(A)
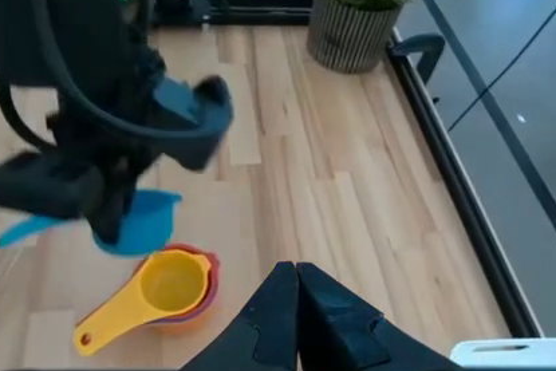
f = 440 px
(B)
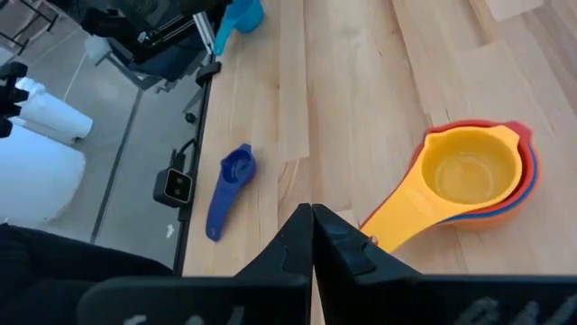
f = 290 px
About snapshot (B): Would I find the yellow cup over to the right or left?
Right

